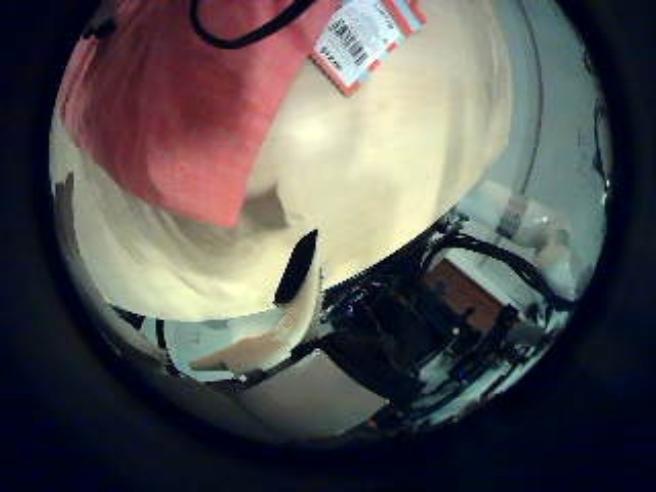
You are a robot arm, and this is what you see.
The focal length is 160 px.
Question: Compute the depth of pixel (439,60) in camera coordinates.
[A] 0.161m [B] 0.096m
Answer: B

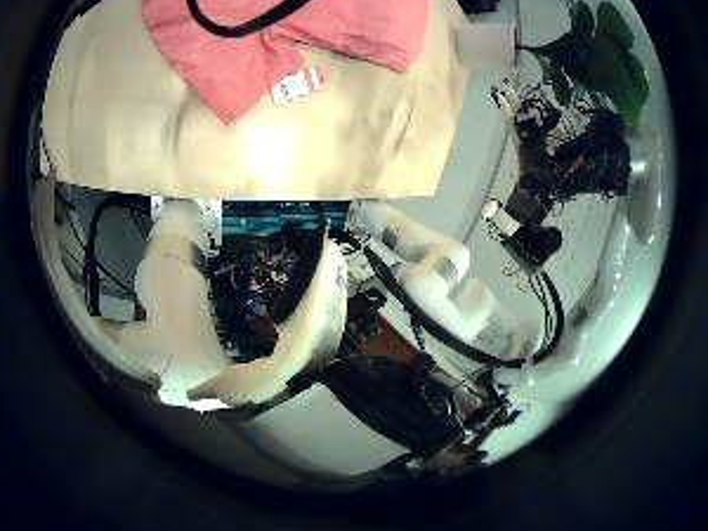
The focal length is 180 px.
Question: Compute the depth of pixel (298,100) in camera coordinates.
[A] 0.125m [B] 0.181m
Answer: B

